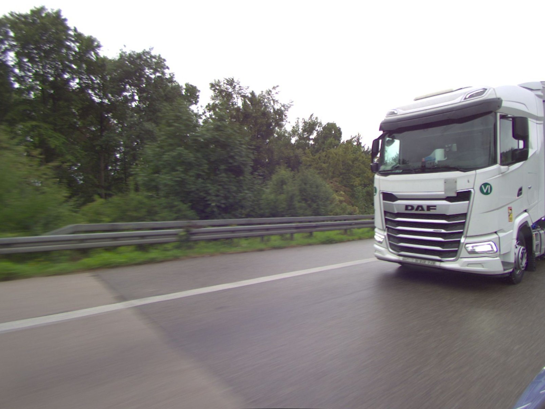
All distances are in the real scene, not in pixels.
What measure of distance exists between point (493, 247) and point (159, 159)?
12238mm

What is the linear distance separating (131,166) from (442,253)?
12.6 m

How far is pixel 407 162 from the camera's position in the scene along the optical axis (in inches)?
315

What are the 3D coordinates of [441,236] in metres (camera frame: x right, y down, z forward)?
(3.04, 0.55, 6.00)

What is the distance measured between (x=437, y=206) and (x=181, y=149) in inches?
406

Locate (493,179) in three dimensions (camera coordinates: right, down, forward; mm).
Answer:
(3653, -404, 5472)

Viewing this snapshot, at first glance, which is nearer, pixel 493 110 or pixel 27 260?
pixel 493 110

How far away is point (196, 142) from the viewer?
545 inches

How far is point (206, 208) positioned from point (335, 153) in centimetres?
2257

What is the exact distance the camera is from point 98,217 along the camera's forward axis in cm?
1179

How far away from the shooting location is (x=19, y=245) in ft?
23.2

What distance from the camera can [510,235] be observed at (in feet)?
18.4

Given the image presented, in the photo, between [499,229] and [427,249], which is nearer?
[499,229]

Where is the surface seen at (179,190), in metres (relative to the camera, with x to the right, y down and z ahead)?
(-3.67, -0.53, 13.47)

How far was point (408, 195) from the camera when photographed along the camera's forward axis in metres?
6.52

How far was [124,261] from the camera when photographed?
7904mm

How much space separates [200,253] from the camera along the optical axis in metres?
9.24

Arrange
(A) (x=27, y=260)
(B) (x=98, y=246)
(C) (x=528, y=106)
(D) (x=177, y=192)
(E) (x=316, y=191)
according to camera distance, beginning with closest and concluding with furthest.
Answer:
(C) (x=528, y=106) < (A) (x=27, y=260) < (B) (x=98, y=246) < (D) (x=177, y=192) < (E) (x=316, y=191)

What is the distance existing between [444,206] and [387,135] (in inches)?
72.6

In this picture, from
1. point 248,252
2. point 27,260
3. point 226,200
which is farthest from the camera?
point 226,200

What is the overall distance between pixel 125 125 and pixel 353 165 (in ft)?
78.0

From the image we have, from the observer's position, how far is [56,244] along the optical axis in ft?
24.4

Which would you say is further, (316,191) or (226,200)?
(316,191)
